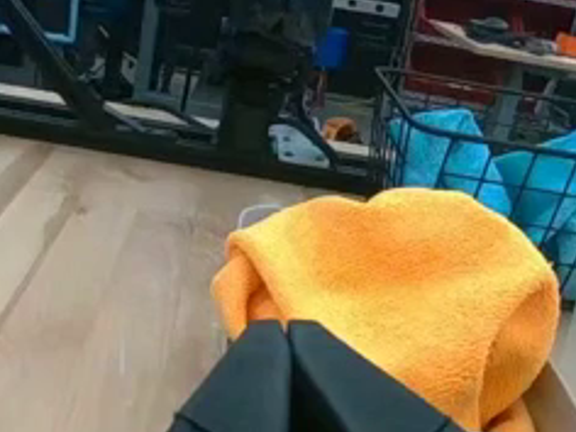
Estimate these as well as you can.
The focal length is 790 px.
camera to point <123, 296> distance pls
[meters] Answer: About 0.486 metres from the camera.
Distance of point <306, 28> from the lens? [meters] Answer: Point <306, 28> sits about 0.565 metres away.
does point <123, 76> sit closer to the lens than point <191, 291> does Answer: No
In this image, is point <54, 362> over 1 metre away from the camera? Answer: No
How far into the scene is point <115, 59>, counting from the camera? [meters] Answer: About 2.825 metres.
